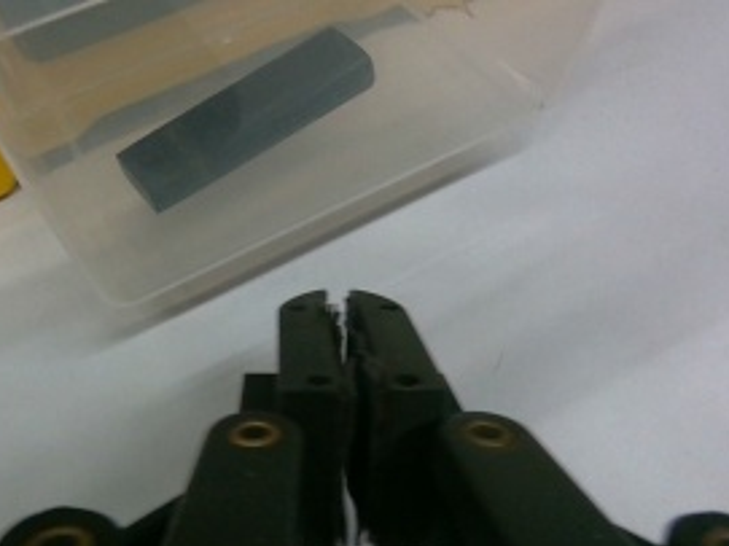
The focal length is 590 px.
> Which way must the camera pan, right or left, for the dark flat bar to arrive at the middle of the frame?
Left
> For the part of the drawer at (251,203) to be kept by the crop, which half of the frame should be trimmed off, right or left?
Right
